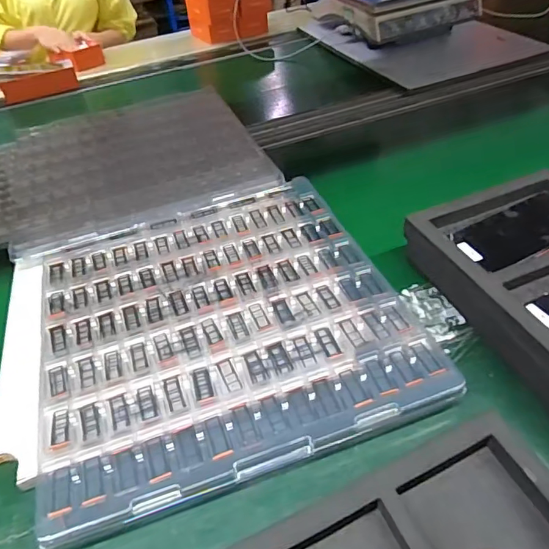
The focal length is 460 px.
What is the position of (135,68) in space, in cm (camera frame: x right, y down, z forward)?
(-38.0, -56.1, 121.6)

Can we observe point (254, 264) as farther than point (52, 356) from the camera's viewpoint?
Yes

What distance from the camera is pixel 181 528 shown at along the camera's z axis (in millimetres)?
409

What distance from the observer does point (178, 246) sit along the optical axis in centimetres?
62.1

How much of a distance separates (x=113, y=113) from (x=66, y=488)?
711 millimetres

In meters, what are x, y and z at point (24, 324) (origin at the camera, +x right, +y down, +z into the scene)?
(-0.291, 0.058, 0.532)

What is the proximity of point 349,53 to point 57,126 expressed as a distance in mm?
741

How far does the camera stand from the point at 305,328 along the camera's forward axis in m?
0.51

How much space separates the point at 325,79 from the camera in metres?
1.22

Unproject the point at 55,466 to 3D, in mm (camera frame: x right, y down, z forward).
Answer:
(-194, 170, 415)

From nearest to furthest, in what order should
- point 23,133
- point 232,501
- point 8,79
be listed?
1. point 232,501
2. point 23,133
3. point 8,79

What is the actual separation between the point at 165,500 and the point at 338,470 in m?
0.15

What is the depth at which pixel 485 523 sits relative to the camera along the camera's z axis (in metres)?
0.39

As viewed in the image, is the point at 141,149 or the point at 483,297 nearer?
the point at 483,297

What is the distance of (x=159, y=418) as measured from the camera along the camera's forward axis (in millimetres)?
451

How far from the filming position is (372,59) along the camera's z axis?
112.0 centimetres

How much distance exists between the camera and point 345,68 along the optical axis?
1.17 m

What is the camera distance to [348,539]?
38.8cm

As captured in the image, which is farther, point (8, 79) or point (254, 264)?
point (8, 79)

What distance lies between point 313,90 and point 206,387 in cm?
101.5

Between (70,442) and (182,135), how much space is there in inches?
21.08

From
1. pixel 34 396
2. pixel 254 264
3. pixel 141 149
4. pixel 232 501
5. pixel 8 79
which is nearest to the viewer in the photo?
pixel 232 501

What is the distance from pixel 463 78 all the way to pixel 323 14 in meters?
0.49
